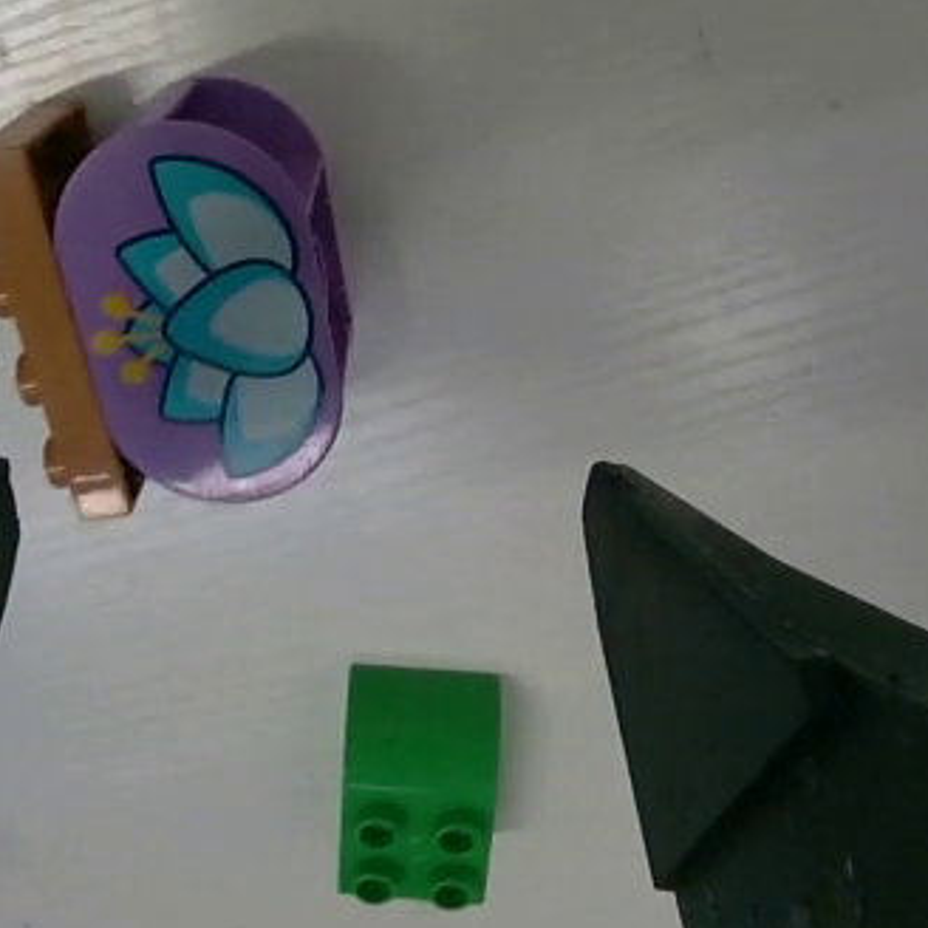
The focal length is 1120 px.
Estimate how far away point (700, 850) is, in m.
0.102
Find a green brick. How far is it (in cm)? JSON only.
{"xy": [425, 787], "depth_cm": 22.2}
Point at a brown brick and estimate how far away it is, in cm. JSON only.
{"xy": [46, 312], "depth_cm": 17.0}
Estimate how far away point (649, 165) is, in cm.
18.5
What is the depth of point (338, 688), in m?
0.237
